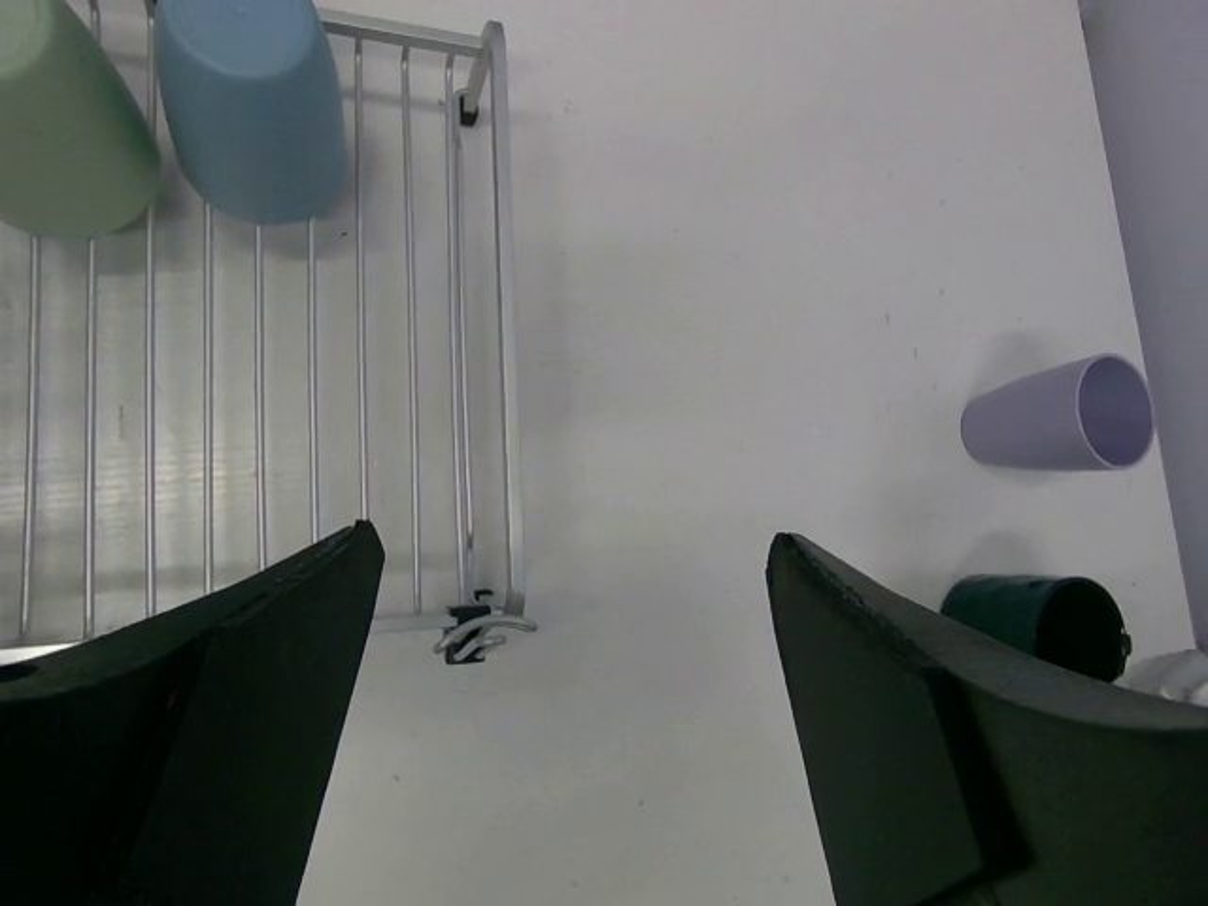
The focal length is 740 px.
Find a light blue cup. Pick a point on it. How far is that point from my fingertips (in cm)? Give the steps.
Where the fingertips would meet: at (571, 546), depth ~ 14.9 cm
Light blue cup: at (246, 104), depth ~ 27.5 cm
Forward = object depth - fingertip depth = 27.5 - 14.9 = 12.6 cm
Right of the fingertips ~ -12.7 cm
Down from the fingertips ~ -15.0 cm
Total distance = sqrt(forward**2 + right**2 + down**2) = sqrt(12.6**2 + (-12.7)**2 + (-15.0)**2) = 23.3 cm
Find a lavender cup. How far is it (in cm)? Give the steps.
Pixel: (1057, 412)
Edge pixels: (1052, 369), (1060, 470)
Apparent size = sqrt((1060 - 1052)**2 + (470 - 369)**2) = 101 px
Real size ~ 7.0 cm
Distance = focal length * real size / apparent size = 740 * 7.0 / 101 = 51.3 cm
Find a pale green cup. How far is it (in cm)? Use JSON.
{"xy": [67, 114], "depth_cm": 26.6}
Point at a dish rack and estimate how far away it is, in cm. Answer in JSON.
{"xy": [501, 284], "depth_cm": 36.2}
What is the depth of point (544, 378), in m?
0.454
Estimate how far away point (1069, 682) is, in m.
0.079
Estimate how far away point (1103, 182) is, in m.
0.663
